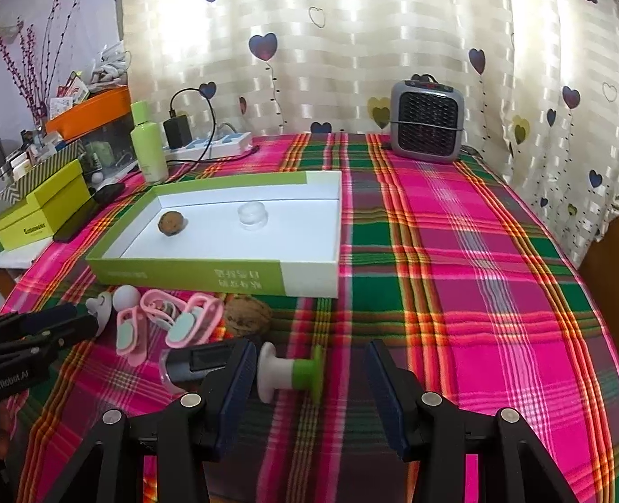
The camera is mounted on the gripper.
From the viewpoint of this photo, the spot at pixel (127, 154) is 0.58 metres away.
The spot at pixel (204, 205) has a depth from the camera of 0.32 metres.
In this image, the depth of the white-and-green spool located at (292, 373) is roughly 0.13 metres.
